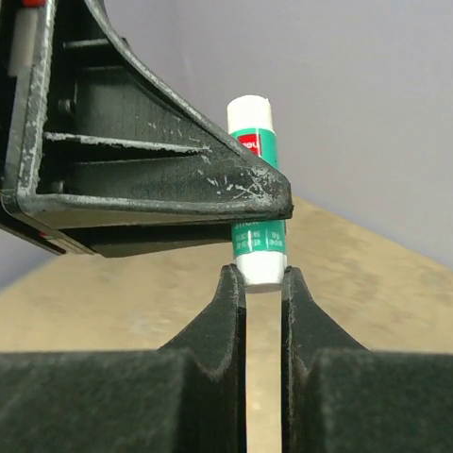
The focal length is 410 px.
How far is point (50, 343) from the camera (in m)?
0.550
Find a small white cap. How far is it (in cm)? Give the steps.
Position in the image: (249, 108)
Endpoints: (227, 115), (271, 112)
Span in the image = √((271 - 227)² + (115 - 112)²) = 44 px
Actual span ≈ 1.7 cm
Distance = focal length · actual span / span in the image = 410 · 1.7 / 44 = 15.8 cm
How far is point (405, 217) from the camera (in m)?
0.605
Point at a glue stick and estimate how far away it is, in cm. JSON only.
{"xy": [258, 236], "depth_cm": 14.0}
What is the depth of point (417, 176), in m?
0.553
